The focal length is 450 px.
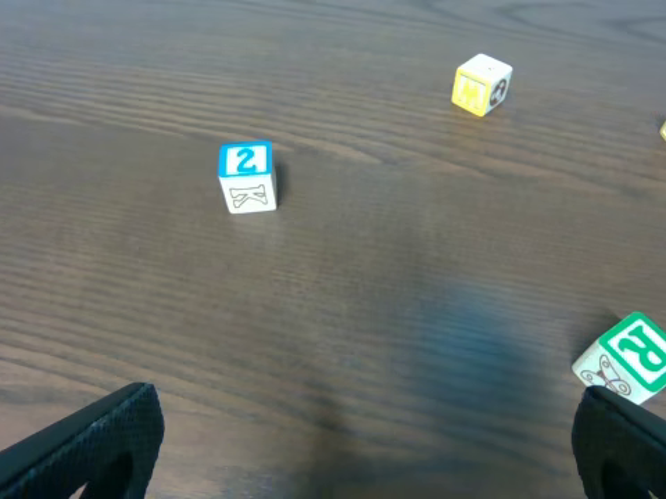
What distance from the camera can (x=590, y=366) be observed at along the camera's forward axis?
196 mm

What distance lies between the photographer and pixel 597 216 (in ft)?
0.887

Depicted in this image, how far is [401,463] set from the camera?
0.623 ft

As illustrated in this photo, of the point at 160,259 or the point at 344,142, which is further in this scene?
the point at 344,142

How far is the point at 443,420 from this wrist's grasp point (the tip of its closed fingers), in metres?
0.122

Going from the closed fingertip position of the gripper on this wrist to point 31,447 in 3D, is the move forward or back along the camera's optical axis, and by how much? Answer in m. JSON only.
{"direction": "back", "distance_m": 0.026}

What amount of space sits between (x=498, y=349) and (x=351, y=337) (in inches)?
2.90

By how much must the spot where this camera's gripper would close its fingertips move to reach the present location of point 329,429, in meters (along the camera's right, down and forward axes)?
(-0.007, 0.046, 0.105)

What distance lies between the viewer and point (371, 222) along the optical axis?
0.273 m

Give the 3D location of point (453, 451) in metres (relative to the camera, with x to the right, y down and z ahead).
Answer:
(0.052, 0.088, 0.192)

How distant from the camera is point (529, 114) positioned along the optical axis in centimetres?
33.5

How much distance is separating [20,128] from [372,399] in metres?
0.316

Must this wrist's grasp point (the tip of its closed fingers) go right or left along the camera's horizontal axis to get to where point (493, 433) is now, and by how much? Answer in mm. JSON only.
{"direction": "right", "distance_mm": 66}

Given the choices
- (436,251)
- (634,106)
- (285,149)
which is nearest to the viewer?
(436,251)

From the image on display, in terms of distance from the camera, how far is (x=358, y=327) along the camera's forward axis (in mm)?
230

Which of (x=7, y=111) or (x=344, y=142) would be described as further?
(x=7, y=111)

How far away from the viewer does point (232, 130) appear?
1.082 feet

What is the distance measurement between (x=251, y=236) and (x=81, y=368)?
0.108 m

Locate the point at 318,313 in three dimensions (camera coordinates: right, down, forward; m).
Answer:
(-0.007, 0.034, 0.236)

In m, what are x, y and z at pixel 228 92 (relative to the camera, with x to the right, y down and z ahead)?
(-0.081, -0.123, 0.359)

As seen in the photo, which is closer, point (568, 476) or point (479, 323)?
point (568, 476)

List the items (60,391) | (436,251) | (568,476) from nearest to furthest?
(568,476) → (60,391) → (436,251)

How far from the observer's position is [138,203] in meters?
0.288

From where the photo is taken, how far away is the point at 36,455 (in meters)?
0.066

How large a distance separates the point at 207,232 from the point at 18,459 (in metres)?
0.213

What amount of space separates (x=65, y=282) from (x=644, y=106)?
0.423 meters

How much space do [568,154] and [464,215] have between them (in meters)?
0.102
